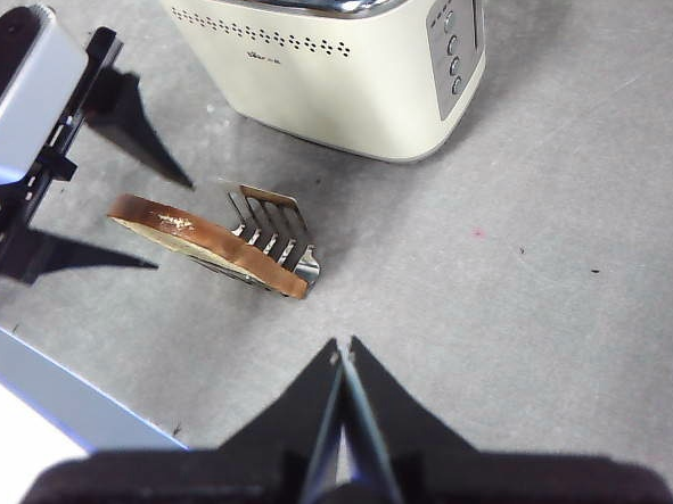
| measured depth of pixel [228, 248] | 337 millimetres. |
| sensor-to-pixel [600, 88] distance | 445 millimetres. |
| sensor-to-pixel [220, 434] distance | 411 millimetres. |
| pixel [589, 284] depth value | 379 millimetres. |
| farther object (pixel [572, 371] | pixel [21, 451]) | Pixel [21, 451]. |
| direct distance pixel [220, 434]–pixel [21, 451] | 190 millimetres. |
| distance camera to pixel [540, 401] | 355 millimetres. |
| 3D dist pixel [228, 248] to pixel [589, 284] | 262 millimetres. |
